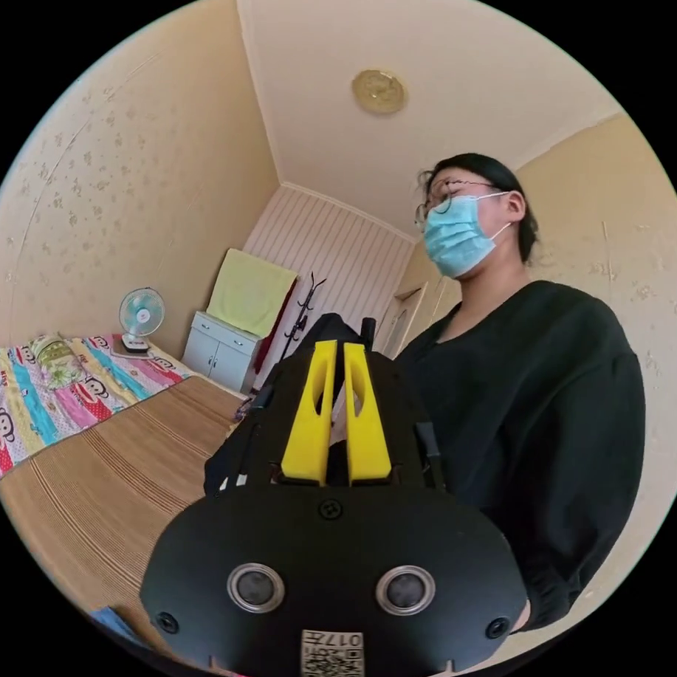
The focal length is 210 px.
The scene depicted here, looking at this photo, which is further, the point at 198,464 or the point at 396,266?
the point at 396,266

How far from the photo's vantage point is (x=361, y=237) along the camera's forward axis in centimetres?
300.9

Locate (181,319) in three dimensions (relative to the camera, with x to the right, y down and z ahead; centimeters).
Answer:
(-186.4, -24.5, 204.6)

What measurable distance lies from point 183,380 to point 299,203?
2.956 meters

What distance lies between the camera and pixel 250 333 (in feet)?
8.247

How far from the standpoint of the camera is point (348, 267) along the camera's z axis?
9.840ft

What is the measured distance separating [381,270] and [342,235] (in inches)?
31.64

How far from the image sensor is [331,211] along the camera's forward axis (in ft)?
9.599

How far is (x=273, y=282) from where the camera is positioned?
254.9 cm

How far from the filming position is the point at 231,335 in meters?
2.336

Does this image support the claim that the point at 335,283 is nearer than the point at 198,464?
No

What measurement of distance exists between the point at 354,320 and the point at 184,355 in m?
2.402

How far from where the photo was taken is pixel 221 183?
158.6 centimetres

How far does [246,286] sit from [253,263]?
12.76 inches

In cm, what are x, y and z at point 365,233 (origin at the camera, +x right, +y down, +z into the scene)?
(41.2, -164.4, 301.6)

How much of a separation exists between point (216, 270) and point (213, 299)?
38.3 centimetres

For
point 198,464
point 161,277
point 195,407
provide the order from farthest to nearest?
1. point 161,277
2. point 195,407
3. point 198,464

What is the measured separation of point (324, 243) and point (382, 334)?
1619 millimetres

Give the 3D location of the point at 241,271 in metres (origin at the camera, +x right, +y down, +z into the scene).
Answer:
(-1.271, -0.884, 2.471)

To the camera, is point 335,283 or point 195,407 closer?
point 195,407

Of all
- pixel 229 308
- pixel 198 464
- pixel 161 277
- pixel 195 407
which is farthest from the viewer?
pixel 229 308

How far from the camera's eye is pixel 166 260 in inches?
56.52

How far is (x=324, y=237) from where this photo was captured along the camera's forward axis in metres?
2.930
